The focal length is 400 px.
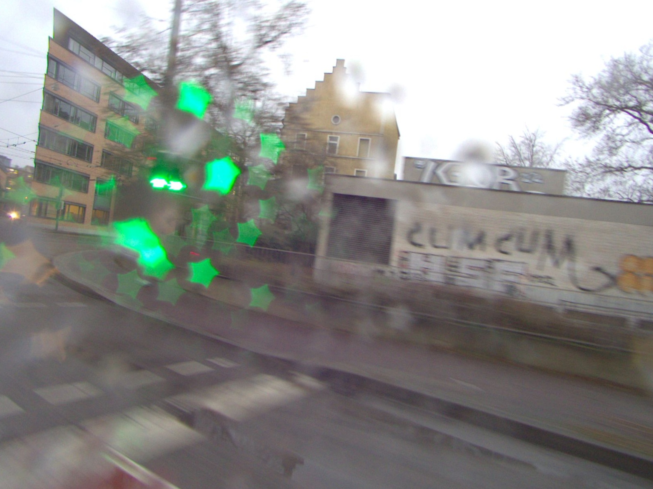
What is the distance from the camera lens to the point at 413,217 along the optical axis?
18.3 m

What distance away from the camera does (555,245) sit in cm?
1731

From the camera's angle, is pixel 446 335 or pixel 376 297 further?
pixel 376 297

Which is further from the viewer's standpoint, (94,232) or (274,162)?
(94,232)

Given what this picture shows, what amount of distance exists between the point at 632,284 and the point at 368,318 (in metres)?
14.6

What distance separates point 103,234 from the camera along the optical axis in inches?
1992

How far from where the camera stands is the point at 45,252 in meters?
16.7

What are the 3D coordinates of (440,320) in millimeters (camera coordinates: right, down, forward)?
(2070, 1336, 7424)

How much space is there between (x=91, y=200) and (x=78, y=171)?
3.99m

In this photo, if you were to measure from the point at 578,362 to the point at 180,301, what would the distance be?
7822 mm

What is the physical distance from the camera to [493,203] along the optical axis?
1782 cm

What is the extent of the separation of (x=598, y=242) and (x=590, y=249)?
42 centimetres

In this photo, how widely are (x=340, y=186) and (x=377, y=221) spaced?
5.03 meters

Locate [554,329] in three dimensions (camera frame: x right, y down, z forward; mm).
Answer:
(4009, 1438, 7236)

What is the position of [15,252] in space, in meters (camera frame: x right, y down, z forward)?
(-11.89, 0.29, 14.89)

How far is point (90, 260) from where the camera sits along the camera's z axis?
14.6 metres

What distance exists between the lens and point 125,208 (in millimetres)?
54388

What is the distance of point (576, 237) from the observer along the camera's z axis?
17252mm

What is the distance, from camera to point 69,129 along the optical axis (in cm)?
4368

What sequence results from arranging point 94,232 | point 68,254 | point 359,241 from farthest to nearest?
1. point 94,232
2. point 359,241
3. point 68,254

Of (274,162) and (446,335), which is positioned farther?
(274,162)

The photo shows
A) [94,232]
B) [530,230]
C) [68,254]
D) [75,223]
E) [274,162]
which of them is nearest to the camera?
[274,162]

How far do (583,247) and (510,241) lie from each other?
281 cm
